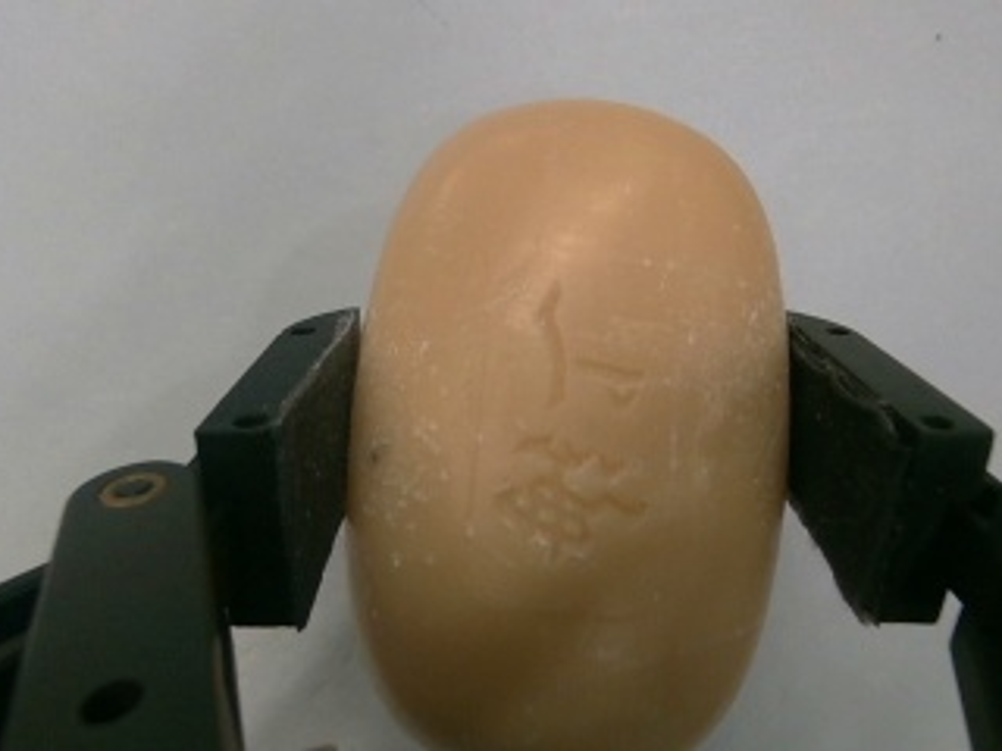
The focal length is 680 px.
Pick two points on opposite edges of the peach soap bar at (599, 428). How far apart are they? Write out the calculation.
True size ≈ 5.4 cm
Endpoints: (356, 415), (788, 439)
Apparent size = √((788 - 356)² + (439 - 415)²) = 433 px
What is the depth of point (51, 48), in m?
0.144
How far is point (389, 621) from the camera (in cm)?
7.8
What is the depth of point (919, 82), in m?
0.145
